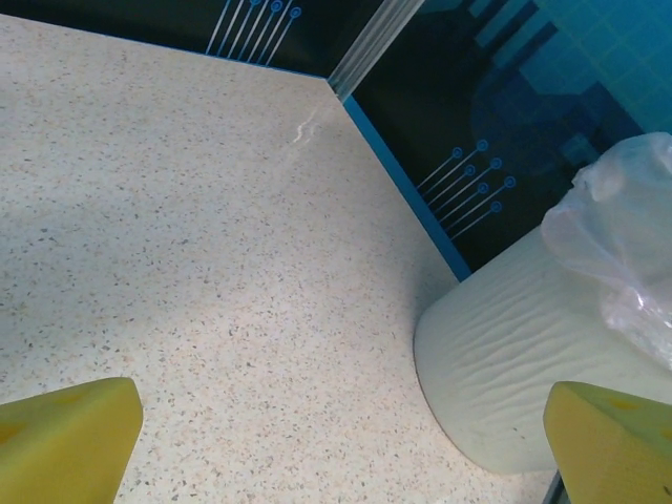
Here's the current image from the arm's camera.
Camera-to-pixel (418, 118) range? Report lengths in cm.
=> 70.9 cm.
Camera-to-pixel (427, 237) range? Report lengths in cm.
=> 64.7 cm.
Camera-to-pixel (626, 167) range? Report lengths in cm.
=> 33.5 cm.
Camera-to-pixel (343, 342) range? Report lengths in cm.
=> 42.8 cm.
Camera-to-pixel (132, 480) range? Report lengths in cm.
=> 26.0 cm.
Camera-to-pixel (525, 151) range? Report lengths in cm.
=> 60.4 cm.
